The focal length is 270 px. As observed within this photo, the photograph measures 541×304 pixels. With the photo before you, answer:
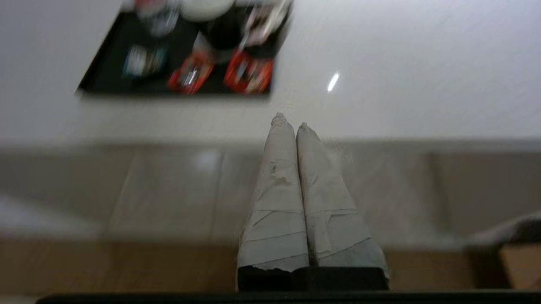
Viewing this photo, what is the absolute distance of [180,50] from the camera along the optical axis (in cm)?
51.3

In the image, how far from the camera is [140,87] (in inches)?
18.80

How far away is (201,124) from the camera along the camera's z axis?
1.413 feet

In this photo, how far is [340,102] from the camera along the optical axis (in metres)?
0.427

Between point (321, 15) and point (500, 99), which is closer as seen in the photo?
point (500, 99)

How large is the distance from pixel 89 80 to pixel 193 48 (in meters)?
0.194

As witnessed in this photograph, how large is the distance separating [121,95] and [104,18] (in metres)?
0.230

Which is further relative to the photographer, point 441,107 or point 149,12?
point 149,12

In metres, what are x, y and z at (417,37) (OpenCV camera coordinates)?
(0.254, -0.203, 0.473)

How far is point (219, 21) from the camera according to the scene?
412 millimetres

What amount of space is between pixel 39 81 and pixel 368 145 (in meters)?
0.586

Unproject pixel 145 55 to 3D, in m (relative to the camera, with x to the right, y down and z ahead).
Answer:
(-0.235, -0.182, 0.501)

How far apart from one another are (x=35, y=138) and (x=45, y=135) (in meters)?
0.020

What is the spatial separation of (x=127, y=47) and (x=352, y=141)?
456mm

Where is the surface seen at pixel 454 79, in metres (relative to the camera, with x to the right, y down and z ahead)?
(0.286, -0.117, 0.425)

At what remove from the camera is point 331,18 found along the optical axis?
518 mm

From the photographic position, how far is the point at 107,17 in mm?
566

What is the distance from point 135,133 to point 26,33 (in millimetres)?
394

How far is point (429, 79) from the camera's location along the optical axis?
1.409 feet

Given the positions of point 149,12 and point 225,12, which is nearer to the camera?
point 225,12

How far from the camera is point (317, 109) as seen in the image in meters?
0.425
